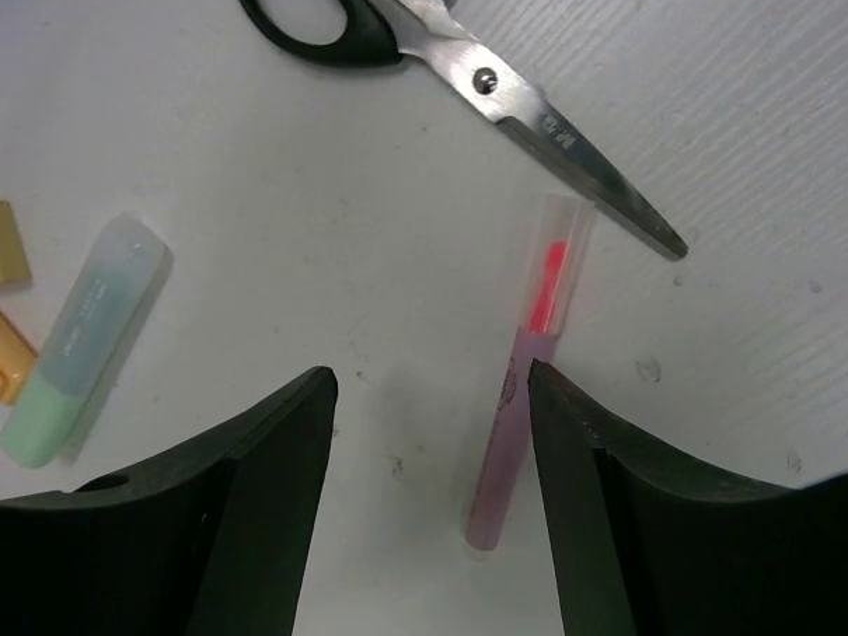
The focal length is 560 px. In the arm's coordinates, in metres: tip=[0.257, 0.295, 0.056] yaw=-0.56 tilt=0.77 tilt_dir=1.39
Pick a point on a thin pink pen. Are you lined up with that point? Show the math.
Thin pink pen: at (565, 222)
Going straight down, the gripper lands at: (462, 351)
Offset right in the picture ≈ 0.032 m
Offset up in the picture ≈ 0.040 m
Picture right, in the arm's axes = (cos(yaw), sin(yaw)) = (cos(-0.56), sin(-0.56)) = (0.847, -0.531)
Picture up, in the arm's axes = (-sin(yaw), cos(yaw)) = (0.531, 0.847)
Move = offset right · picture right + offset up · picture up = 0.032 · (0.847, -0.531) + 0.040 · (0.531, 0.847) = (0.048, 0.017) m
Target = tip + move = (0.257, 0.295) + (0.048, 0.017) = (0.305, 0.312) m
Distance to move = √(0.048² + 0.017²) = 0.051 m
Lined up (within 0.02 m)? 0.051 ≥ 0.02, so no
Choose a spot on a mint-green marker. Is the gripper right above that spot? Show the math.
Mint-green marker: at (126, 257)
Going straight down, the gripper lands at: (462, 351)
Offset right in the picture ≈ -0.117 m
Offset up in the picture ≈ 0.030 m
Picture right, in the arm's axes = (cos(yaw), sin(yaw)) = (cos(-0.56), sin(-0.56)) = (0.847, -0.531)
Picture up, in the arm's axes = (-sin(yaw), cos(yaw)) = (0.531, 0.847)
Move = offset right · picture right + offset up · picture up = -0.117 · (0.847, -0.531) + 0.030 · (0.531, 0.847) = (-0.083, 0.088) m
Target = tip + move = (0.257, 0.295) + (-0.083, 0.088) = (0.174, 0.383) m
Distance to move = √((-0.083)² + 0.088²) = 0.121 m
Lined up (within 0.02 m)? 0.121 ≥ 0.02, so no
